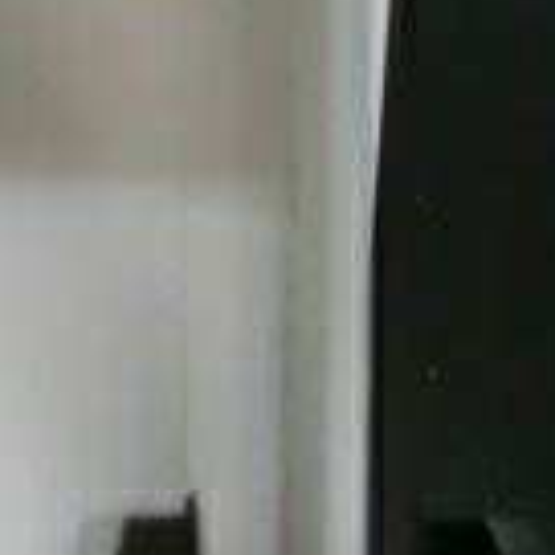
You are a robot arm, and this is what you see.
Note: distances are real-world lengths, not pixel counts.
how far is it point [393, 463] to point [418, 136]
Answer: ~55 mm.
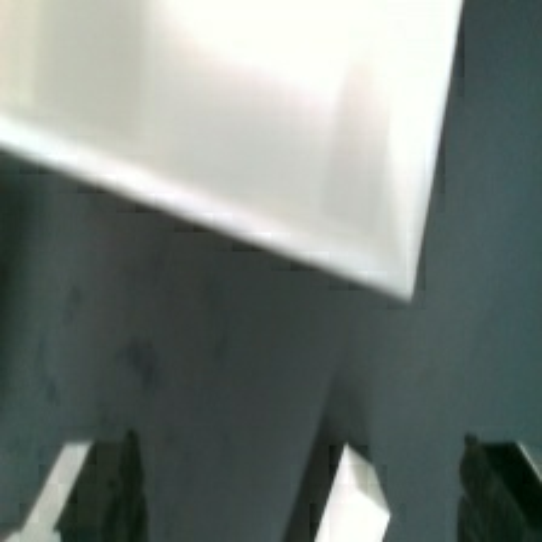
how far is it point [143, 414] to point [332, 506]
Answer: ~119 mm.
